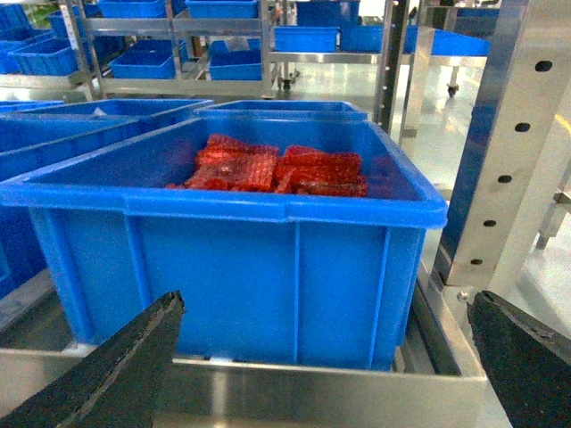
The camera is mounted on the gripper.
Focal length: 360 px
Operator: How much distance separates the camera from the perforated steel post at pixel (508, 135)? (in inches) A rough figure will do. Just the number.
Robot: 12
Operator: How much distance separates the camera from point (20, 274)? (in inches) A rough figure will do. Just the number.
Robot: 16
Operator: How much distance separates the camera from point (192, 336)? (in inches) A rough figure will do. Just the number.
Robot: 13
